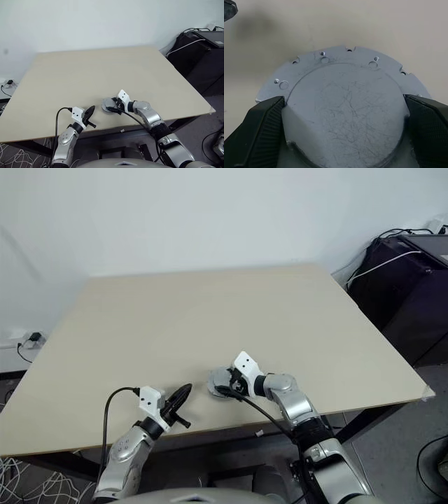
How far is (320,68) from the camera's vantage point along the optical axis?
0.105 meters

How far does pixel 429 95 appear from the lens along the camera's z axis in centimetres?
10.3

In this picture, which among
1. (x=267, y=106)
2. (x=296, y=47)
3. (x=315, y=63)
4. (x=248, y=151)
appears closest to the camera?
(x=248, y=151)

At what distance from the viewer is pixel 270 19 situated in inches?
7.35

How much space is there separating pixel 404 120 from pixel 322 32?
0.372 feet

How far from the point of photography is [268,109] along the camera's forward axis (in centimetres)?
7.8

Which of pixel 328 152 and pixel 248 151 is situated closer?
pixel 248 151

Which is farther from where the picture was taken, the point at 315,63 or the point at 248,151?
the point at 315,63

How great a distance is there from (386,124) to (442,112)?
2.4cm

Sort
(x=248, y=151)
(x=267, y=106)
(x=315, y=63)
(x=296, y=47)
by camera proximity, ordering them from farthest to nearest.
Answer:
(x=296, y=47) > (x=315, y=63) > (x=267, y=106) > (x=248, y=151)

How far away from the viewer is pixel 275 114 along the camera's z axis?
0.083 m

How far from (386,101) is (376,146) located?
2.1 centimetres

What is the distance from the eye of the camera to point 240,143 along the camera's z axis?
0.201 ft

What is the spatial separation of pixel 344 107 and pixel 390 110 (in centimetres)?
2.0

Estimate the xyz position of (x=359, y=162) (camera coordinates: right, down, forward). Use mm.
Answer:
(9, 30, 82)

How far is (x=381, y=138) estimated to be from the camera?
0.088 metres

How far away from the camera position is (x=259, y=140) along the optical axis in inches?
2.53

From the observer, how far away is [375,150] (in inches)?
3.35

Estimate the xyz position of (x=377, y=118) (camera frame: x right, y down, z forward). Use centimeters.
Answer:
(1.8, 1.5, 9.2)

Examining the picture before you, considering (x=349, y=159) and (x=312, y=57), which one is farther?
(x=312, y=57)

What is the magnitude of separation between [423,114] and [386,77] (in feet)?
0.087

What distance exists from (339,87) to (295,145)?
33 mm

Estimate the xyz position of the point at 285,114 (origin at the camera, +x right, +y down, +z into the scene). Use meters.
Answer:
(-0.022, 0.014, 0.092)
